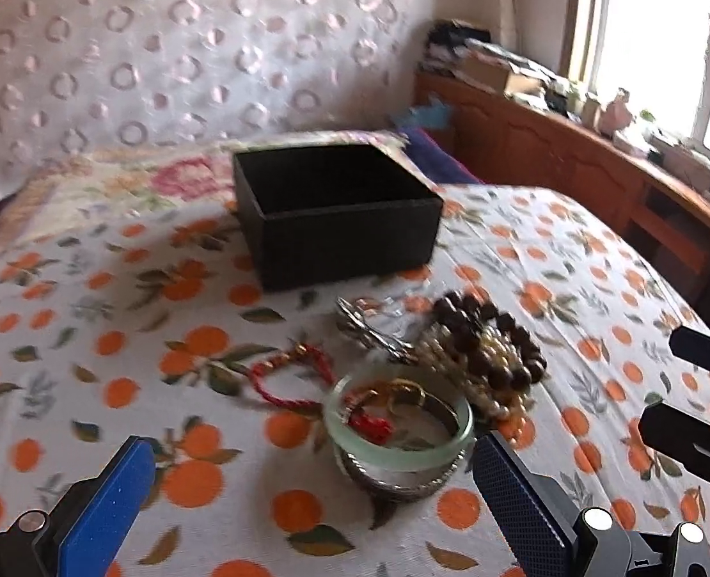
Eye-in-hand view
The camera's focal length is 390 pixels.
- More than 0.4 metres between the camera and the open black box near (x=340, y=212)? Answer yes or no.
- no
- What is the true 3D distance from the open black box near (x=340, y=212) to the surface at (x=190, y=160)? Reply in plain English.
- Estimated: 1.106 metres.
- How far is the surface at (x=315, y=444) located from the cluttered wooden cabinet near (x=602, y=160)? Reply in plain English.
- Looks like 1.478 metres.
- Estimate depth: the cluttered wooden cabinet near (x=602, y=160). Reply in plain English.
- Approximately 1.180 metres.
